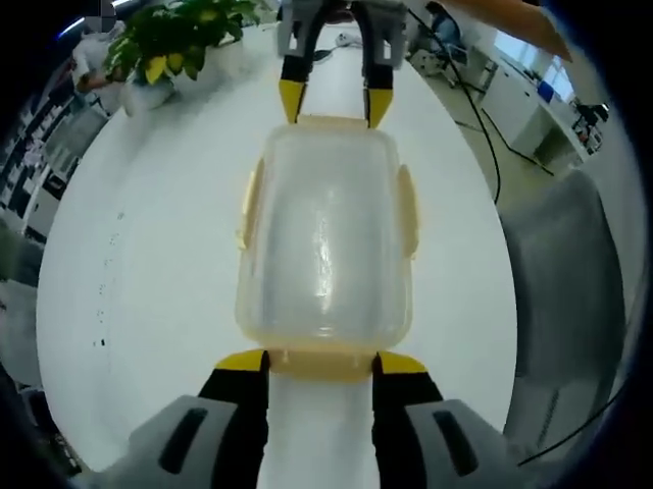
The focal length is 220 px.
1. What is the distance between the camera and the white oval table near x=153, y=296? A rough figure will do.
0.20 meters, roughly.
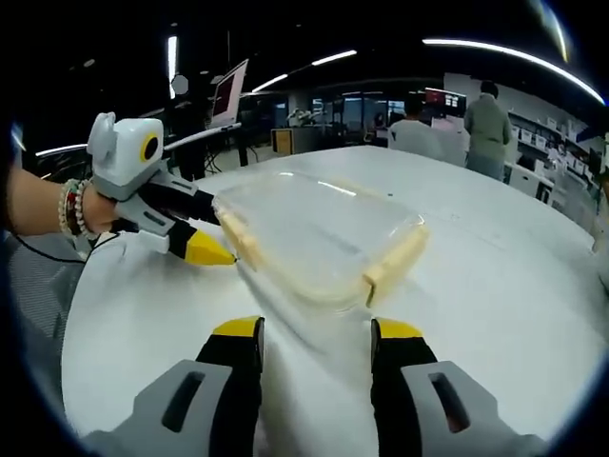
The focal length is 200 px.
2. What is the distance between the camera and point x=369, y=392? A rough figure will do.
0.09 meters, roughly.
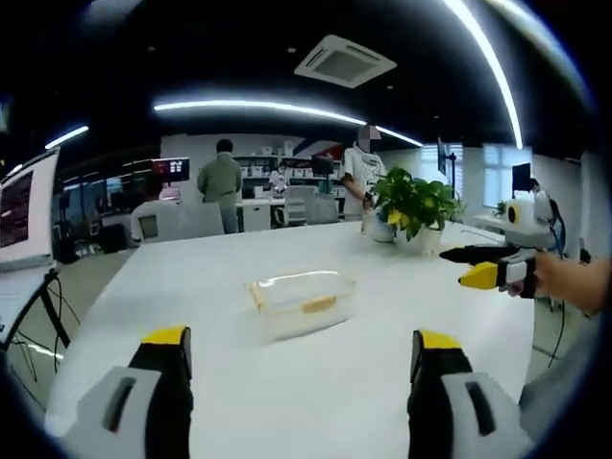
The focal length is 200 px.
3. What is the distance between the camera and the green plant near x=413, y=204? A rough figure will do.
0.66 meters, roughly.
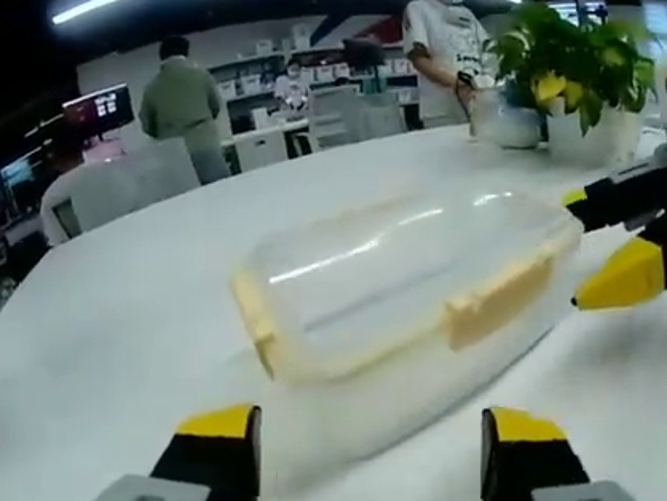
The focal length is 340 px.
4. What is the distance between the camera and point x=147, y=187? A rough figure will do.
1.07 meters, roughly.
